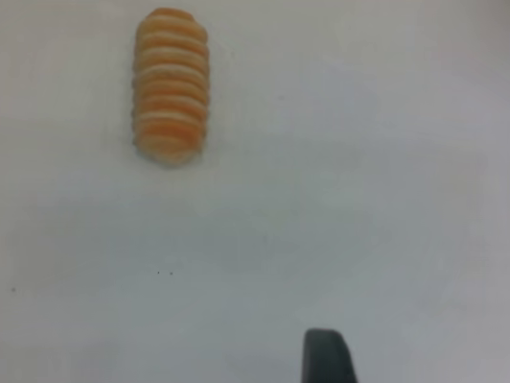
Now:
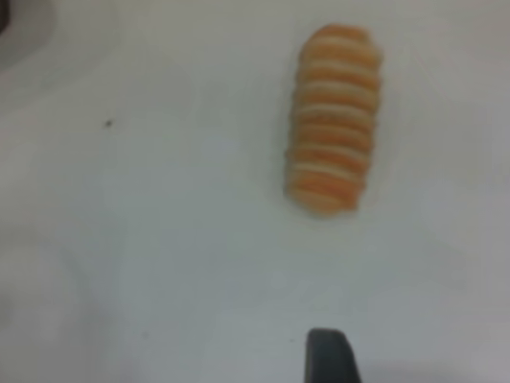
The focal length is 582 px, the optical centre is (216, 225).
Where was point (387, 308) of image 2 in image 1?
[239, 234]
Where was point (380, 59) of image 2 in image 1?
[205, 34]
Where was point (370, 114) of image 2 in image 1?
[202, 75]
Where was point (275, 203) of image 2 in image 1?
[129, 160]
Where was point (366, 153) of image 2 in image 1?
[203, 104]
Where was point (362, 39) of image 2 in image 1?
[188, 19]
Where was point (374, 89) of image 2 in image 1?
[203, 55]
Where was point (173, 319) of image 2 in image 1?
[38, 272]
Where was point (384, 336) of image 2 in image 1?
[240, 257]
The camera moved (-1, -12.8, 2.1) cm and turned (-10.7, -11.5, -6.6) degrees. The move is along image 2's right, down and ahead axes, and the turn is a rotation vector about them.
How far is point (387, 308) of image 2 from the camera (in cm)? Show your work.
Same point in image 1: (239, 234)
Lens distortion: small
Corrected for the turn = (239, 234) rotated by (10.7, 11.5, 6.6) degrees = (365, 133)
Shift in y = 133 - 308 = -175 px
Pixels from centre = 133 - 225 = -92 px
Depth = (focal length * move down - pixels from centre * move ahead) / shift = (582 * (-12.8) - (-92) * 2.1) / (-175) = (-7449.6 - (-193.2)) / (-175) = -7256.4 / (-175) = 41.5 cm
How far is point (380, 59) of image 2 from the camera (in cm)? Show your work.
Same point in image 1: (205, 34)
Lens distortion: small
Corrected for the turn = (205, 34) rotated by (10.7, 11.5, 6.6) degrees = (359, -95)
Shift in y = -95 - 59 = -154 px
Pixels from centre = -95 - 225 = -320 px
Depth = (focal length * move down - pixels from centre * move ahead) / shift = (582 * (-12.8) - (-320) * 2.1) / (-154) = (-7449.6 - (-672)) / (-154) = -6777.6 / (-154) = 44.0 cm
